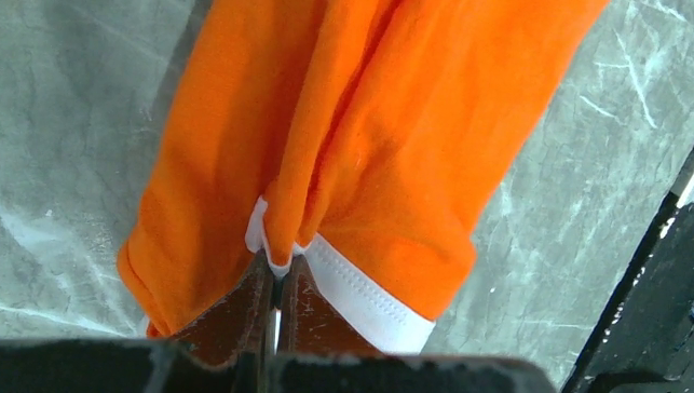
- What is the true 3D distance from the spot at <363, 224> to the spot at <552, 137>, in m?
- 0.095 m
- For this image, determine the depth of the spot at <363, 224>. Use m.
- 0.145 m
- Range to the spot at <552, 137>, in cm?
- 19.3 cm
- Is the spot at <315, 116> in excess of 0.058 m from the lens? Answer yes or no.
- Yes
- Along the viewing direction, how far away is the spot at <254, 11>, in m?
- 0.121 m
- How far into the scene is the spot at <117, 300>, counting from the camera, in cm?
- 14.6 cm
